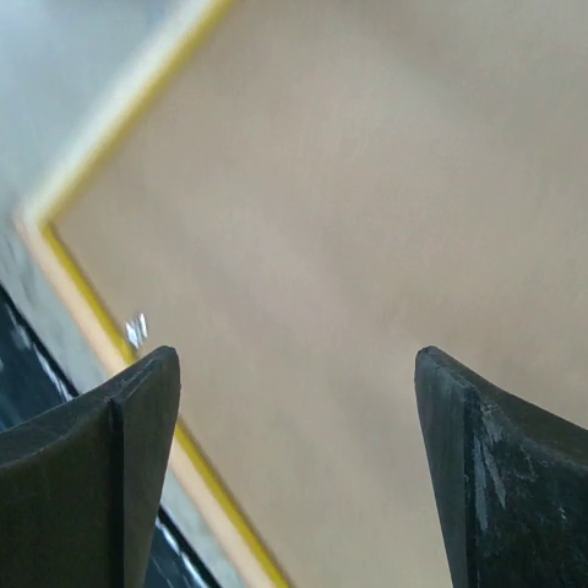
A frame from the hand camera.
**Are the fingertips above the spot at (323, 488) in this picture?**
Yes.

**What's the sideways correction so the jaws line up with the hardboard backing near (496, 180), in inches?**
Roughly 3 in to the right.

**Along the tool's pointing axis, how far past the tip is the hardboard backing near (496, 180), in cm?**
Approximately 8 cm.

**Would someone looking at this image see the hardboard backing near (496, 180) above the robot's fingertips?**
Yes.

